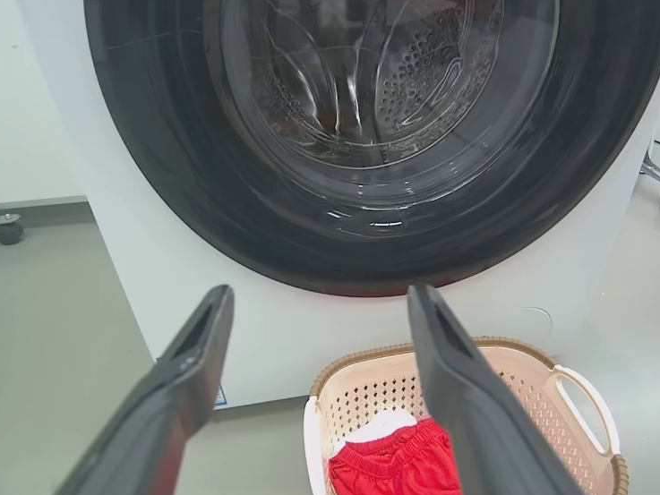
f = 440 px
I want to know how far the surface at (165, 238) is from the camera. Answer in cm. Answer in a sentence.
The surface at (165, 238) has a depth from the camera of 46.3 cm.
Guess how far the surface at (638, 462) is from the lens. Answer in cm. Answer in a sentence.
The scene depth at the surface at (638, 462) is 55.8 cm.
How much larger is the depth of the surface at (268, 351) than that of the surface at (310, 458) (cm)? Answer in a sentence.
Compared with the surface at (310, 458), the surface at (268, 351) is farther from the lens by 14.2 cm.
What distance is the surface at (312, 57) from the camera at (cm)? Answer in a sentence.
From the lens, the surface at (312, 57) is about 44.1 cm away.
